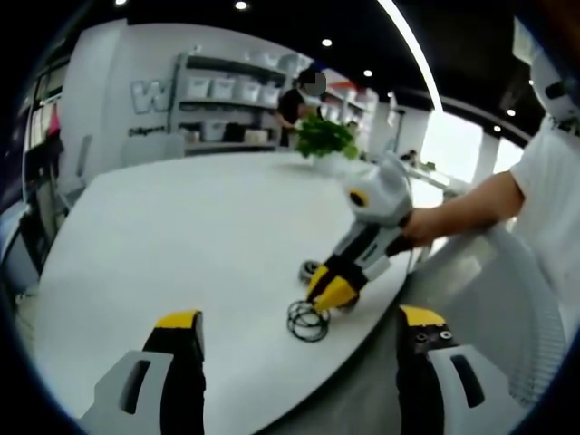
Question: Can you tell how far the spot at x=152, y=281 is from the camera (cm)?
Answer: Approx. 21.8 cm

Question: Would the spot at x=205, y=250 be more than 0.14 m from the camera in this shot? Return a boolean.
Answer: True

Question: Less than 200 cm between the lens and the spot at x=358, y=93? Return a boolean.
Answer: False

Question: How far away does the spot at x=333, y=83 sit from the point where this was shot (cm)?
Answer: Approx. 309.3 cm

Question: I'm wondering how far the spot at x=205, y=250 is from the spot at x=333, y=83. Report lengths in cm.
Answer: Approx. 408.5 cm

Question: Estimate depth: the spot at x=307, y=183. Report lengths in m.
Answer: Approx. 0.754 m

